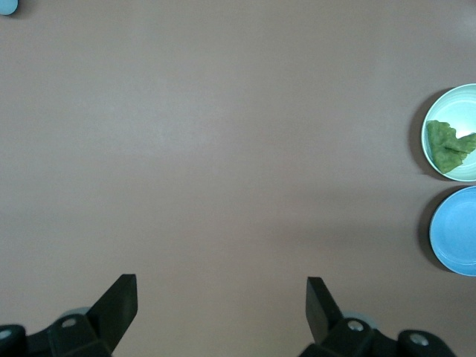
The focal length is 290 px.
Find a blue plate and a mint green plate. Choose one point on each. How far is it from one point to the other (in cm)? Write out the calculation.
Blue plate: pixel (454, 222), depth ≈ 61.1 cm
Mint green plate: pixel (455, 108), depth ≈ 59.7 cm
Difference across the image ≈ 24.2 cm
Depth difference = 61.1 - 59.7 = 1.4 cm
Distance = √(difference across the image² + depth difference²) = √(24.2² + 1.4²) = 24.2 cm
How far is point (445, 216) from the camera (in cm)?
61.0
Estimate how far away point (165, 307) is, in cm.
66.0
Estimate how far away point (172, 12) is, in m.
0.606
